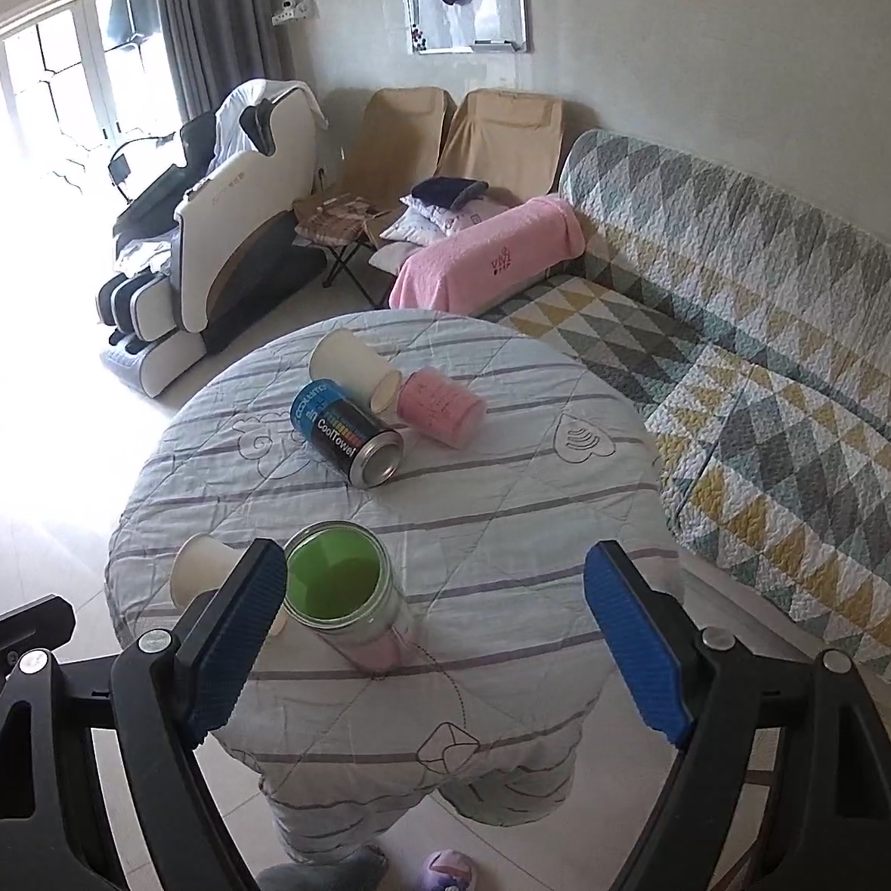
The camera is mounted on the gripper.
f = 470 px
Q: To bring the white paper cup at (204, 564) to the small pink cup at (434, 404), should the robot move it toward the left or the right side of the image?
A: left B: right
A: B
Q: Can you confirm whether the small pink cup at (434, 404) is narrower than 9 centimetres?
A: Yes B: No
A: A
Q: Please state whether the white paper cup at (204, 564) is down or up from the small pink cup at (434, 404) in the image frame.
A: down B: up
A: A
